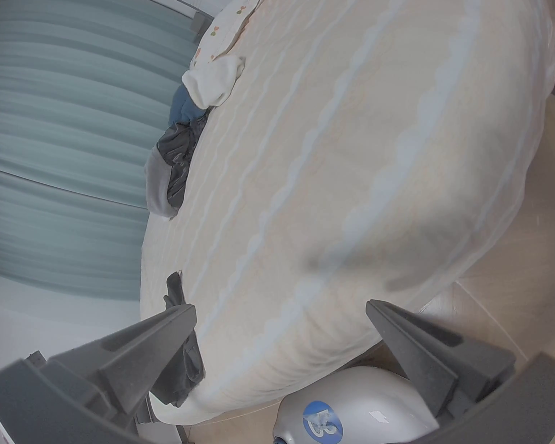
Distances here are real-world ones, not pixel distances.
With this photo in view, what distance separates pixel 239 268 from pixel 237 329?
6.8 cm

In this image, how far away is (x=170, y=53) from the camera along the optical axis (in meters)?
0.978

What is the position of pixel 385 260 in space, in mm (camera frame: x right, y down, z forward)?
(62, 22, 98)

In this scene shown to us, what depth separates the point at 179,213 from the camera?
469mm

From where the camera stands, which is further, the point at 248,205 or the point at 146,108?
the point at 146,108

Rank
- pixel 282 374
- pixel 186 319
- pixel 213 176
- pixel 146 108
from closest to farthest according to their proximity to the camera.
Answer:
pixel 186 319 < pixel 282 374 < pixel 213 176 < pixel 146 108

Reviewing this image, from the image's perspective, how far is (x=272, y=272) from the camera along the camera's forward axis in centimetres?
16.0

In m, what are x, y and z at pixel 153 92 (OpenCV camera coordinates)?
(-0.974, -0.999, 1.096)

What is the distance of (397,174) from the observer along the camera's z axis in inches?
3.74

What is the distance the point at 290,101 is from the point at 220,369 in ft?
1.110

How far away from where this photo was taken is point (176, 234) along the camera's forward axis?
464 millimetres

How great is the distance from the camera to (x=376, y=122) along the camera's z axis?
106 millimetres

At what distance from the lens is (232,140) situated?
11.08 inches

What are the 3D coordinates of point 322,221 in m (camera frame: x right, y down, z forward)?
(0.032, 0.000, 0.129)

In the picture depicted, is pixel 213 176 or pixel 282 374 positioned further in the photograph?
pixel 213 176

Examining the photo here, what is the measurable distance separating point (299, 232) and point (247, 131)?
0.587ft

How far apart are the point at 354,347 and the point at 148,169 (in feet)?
1.872

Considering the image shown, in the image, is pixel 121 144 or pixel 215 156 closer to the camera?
pixel 215 156

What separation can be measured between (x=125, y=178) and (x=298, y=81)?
1840 millimetres

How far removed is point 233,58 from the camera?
330 mm

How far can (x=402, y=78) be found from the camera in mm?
91

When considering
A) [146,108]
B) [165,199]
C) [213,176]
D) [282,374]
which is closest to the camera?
[282,374]

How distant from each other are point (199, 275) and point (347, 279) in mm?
253
